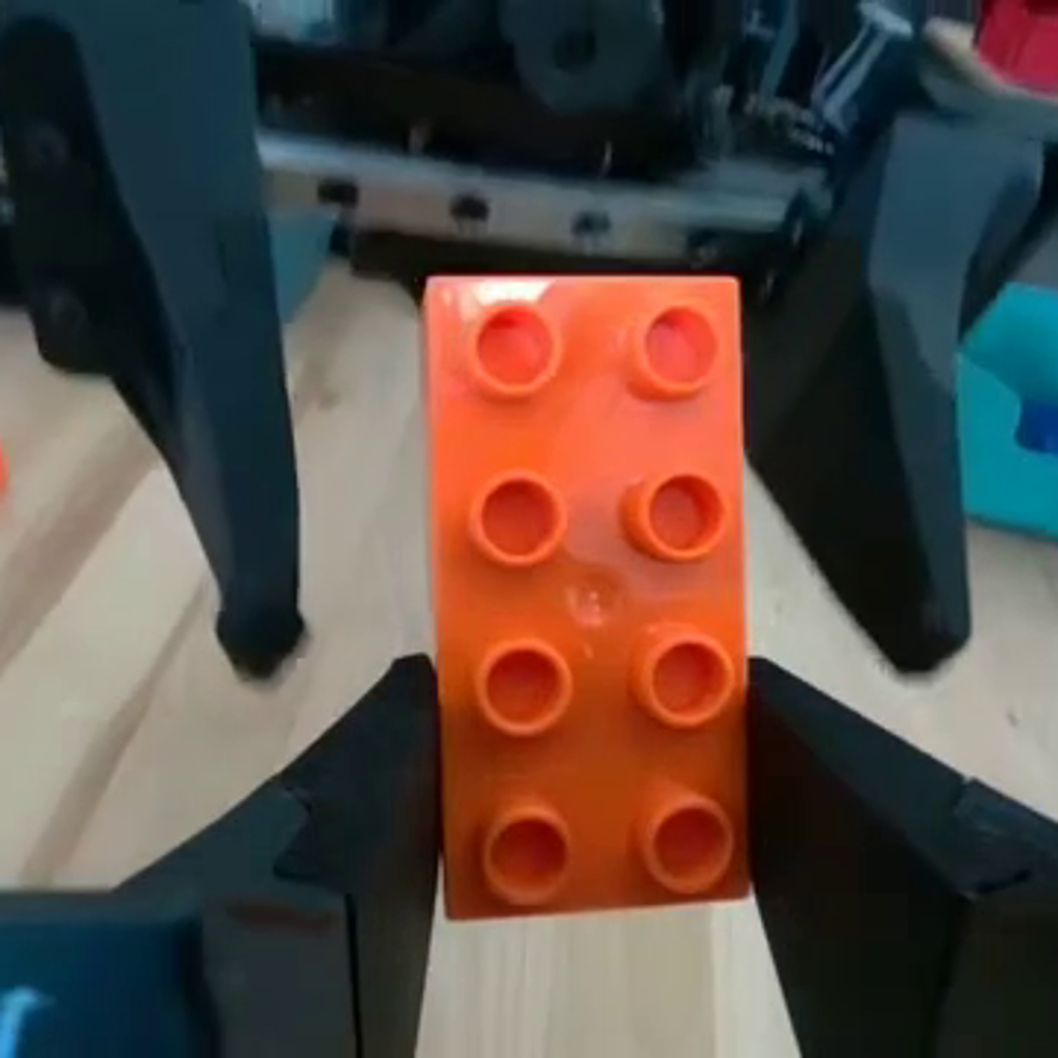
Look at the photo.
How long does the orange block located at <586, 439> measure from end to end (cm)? 6.3 centimetres
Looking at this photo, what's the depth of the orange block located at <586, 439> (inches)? 3.8 inches
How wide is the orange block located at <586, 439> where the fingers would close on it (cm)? 3.1 centimetres
